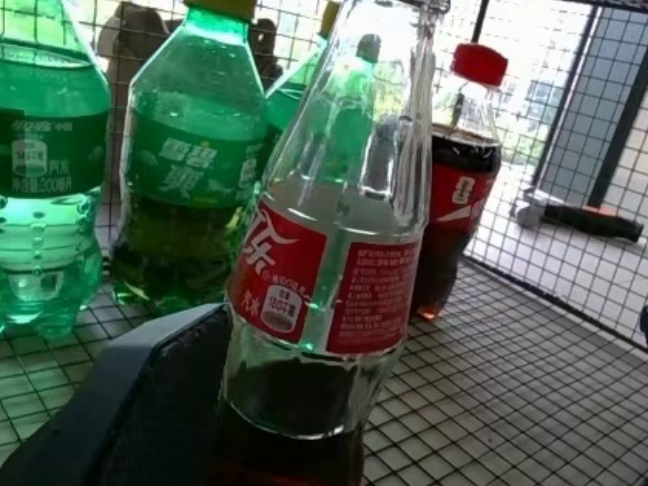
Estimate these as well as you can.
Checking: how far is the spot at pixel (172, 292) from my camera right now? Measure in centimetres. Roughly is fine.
approx. 30 centimetres

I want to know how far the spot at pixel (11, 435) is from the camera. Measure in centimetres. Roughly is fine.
approx. 22 centimetres

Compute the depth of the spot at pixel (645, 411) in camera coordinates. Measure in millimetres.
approx. 319 millimetres

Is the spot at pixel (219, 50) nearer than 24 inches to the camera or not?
yes

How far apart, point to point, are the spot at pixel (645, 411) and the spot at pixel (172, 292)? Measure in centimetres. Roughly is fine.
approx. 26 centimetres

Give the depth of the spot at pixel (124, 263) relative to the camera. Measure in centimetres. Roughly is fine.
approx. 30 centimetres

